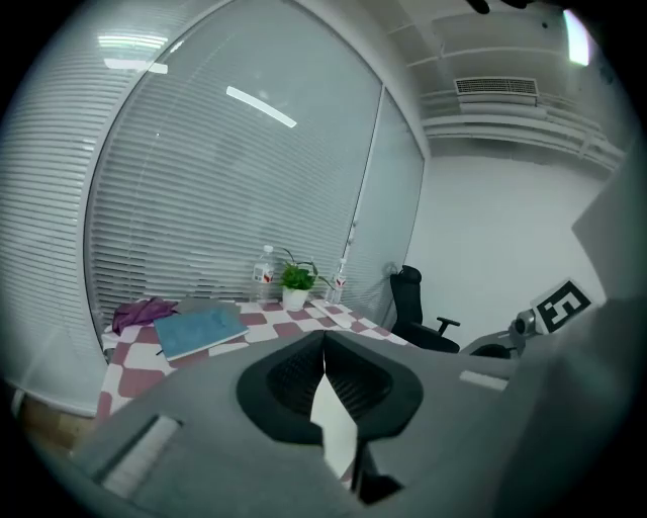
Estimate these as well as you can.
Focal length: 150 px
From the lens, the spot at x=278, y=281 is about 61.6 centimetres away.
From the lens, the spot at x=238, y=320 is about 39.4 centimetres away.
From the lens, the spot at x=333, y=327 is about 51.1 centimetres away.
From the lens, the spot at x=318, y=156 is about 60.8 centimetres away.
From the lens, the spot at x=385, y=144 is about 91.3 centimetres away.
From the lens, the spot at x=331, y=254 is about 80.3 centimetres away.
